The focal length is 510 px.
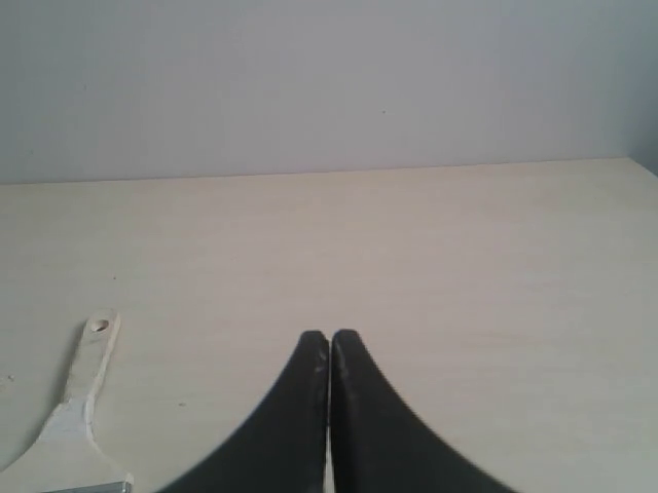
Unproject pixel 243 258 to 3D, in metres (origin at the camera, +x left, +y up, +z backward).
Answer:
(0.085, -0.032, -0.512)

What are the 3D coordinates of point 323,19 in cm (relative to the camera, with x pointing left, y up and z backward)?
(0.5, 24.0, -58.8)

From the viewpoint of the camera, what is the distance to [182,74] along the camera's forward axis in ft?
2.03

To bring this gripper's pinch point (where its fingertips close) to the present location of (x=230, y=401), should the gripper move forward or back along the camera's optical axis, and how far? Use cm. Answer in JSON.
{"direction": "forward", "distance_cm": 23.7}

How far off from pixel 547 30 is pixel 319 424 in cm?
63.9

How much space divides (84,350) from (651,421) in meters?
0.41

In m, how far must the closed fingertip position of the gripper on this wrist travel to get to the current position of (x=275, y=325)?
0.31

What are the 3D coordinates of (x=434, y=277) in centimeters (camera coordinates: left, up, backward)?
(-10.1, -4.8, -47.7)

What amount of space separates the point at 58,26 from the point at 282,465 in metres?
0.66

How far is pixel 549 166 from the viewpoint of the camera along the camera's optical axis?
2.264ft

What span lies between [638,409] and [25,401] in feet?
1.39

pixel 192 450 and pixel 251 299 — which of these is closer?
pixel 192 450

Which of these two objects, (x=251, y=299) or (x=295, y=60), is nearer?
(x=251, y=299)

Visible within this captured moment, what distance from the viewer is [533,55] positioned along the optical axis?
618mm

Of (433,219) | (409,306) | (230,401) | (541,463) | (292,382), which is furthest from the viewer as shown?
(433,219)

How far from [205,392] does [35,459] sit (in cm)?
10.9

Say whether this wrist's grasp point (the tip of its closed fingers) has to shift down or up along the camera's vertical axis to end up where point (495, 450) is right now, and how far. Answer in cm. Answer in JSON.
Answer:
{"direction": "down", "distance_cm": 10.6}

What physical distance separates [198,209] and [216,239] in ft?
0.26

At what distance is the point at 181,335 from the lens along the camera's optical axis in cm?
41.7

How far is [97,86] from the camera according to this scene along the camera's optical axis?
0.63 m

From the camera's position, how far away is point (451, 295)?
454 millimetres

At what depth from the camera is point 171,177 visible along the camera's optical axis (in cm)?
69.3

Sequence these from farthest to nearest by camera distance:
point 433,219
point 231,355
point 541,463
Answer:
point 433,219, point 231,355, point 541,463

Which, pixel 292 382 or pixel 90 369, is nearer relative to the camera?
pixel 292 382

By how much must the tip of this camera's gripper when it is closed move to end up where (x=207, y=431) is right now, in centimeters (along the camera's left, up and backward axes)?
(8.1, -10.1, -21.6)

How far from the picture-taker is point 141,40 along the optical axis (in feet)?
1.97

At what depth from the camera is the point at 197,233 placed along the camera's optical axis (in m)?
0.56
